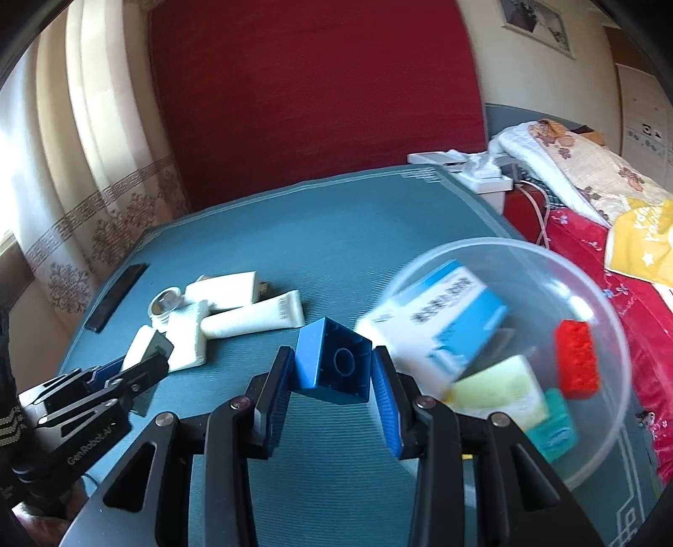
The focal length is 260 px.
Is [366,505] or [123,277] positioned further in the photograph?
[123,277]

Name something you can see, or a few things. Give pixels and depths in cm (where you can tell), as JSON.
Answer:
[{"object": "red brick", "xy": [577, 358]}, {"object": "clear bowl", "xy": [606, 379]}, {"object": "blue-and-white box", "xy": [442, 312], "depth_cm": 15.7}]

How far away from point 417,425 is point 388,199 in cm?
39.4

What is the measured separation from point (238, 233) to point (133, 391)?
1.114 feet

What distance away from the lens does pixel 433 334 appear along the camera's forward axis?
14.5 centimetres

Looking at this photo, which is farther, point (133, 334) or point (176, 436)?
point (133, 334)

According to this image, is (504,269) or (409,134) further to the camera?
(409,134)

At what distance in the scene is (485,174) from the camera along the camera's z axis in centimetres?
72.1

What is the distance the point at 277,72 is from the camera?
0.863m

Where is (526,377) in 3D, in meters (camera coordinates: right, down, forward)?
(0.110, 0.050, 0.109)

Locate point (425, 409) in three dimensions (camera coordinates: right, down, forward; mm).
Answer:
(30, 39, 73)

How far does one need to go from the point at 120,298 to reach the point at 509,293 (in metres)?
0.551

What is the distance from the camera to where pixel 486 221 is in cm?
31.3

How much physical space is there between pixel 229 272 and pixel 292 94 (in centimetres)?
106.0

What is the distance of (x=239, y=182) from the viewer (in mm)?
1131

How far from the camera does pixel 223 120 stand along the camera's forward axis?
3.107ft

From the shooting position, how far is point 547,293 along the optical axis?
0.617ft

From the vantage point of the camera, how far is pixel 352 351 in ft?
0.372
